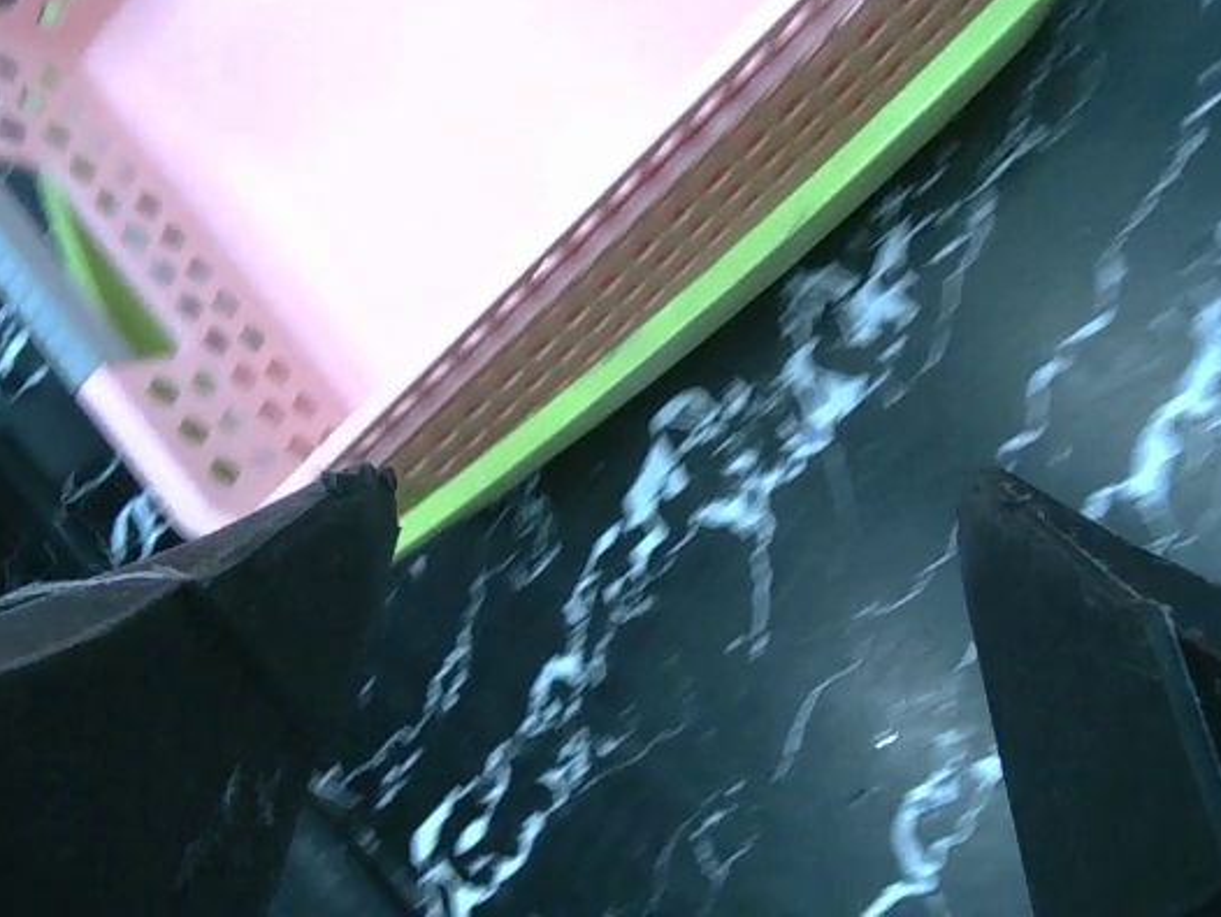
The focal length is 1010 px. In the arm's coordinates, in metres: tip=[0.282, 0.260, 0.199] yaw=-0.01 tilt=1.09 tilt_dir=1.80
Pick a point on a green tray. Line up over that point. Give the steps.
Green tray: at (551, 430)
Spot straight below the gripper: (928, 513)
Offset right in the image ≈ -0.086 m
Offset up in the image ≈ 0.022 m
Image right, in the arm's axes = (cos(yaw), sin(yaw)) = (cos(-0.01), sin(-0.01)) = (1.000, -0.010)
Image up, in the arm's axes = (-sin(yaw), cos(yaw)) = (0.010, 1.000)
Move = offset right * image right + offset up * image up = -0.086 * (1.000, -0.010) + 0.022 * (0.010, 1.000) = (-0.086, 0.023) m
Goal = tip + move = (0.282, 0.260) + (-0.086, 0.023) = (0.196, 0.283) m
Distance to move = sqrt((-0.086)^2 + 0.023^2) = 0.089 m
Lined up before moving (within 0.02 m)? 0.089 >= 0.02, so no
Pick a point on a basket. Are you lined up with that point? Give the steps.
Basket: at (428, 249)
Spot straight below the gripper: (928, 513)
Offset right in the image ≈ -0.152 m
Offset up in the image ≈ 0.088 m
Image right, in the arm's axes = (cos(yaw), sin(yaw)) = (cos(-0.01), sin(-0.01)) = (1.000, -0.010)
Image up, in the arm's axes = (-sin(yaw), cos(yaw)) = (0.010, 1.000)
Move = offset right * image right + offset up * image up = -0.152 * (1.000, -0.010) + 0.088 * (0.010, 1.000) = (-0.151, 0.090) m
Goal = tip + move = (0.282, 0.260) + (-0.151, 0.090) = (0.131, 0.350) m
Distance to move = sqrt((-0.151)^2 + 0.090^2) = 0.176 m
Lined up (within 0.02 m)? 0.176 >= 0.02, so no
